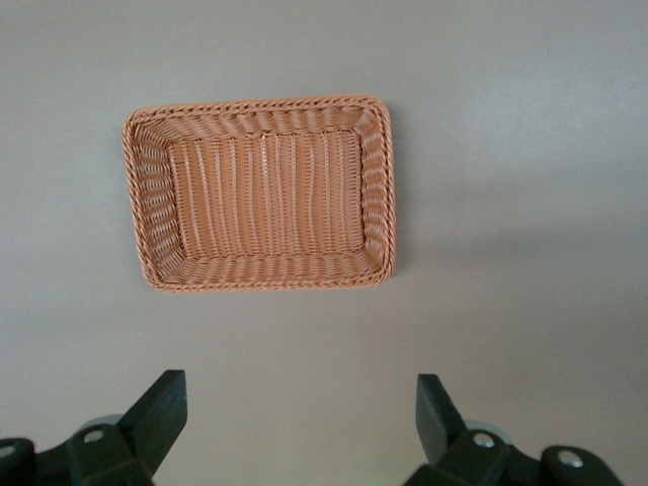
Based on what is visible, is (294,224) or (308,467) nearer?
(294,224)

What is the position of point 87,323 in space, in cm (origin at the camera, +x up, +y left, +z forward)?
(-12.0, 37.9, 61.5)

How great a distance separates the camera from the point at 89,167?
0.57 meters

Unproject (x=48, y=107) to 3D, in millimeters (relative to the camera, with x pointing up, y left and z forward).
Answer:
(199, 399, 556)

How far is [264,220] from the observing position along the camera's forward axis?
57.2 centimetres

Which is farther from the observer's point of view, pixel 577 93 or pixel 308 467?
pixel 308 467

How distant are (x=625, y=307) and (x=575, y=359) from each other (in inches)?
4.18

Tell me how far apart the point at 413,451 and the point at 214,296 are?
408 mm

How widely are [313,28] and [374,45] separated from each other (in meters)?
0.09

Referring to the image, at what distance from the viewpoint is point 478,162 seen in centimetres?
55.0

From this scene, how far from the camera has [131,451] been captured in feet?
0.36

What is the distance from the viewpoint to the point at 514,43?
0.52 m

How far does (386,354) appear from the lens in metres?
0.61

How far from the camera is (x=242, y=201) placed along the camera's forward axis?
0.57 m

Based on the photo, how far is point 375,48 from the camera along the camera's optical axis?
1.727 feet

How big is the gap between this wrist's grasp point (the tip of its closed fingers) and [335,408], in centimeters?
50.3

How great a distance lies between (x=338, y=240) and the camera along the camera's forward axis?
0.57m

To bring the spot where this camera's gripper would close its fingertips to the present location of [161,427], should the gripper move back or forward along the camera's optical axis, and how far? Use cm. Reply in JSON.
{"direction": "back", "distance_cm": 3.5}

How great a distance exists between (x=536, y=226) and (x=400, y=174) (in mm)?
211

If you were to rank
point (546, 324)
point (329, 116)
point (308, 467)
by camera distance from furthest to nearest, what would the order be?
point (308, 467) > point (546, 324) > point (329, 116)

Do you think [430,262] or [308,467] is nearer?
[430,262]

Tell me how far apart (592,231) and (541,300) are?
0.401 ft

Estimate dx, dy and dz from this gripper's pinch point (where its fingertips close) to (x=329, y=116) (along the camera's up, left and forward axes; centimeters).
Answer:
(23.2, -1.3, 34.8)

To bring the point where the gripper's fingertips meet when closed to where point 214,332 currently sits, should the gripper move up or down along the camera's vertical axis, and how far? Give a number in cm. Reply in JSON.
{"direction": "down", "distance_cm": 7.1}

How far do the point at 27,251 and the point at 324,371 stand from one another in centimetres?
49.2

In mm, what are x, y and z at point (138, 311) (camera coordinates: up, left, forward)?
(-100, 294, 608)

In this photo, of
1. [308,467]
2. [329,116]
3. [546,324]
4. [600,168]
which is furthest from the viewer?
[308,467]
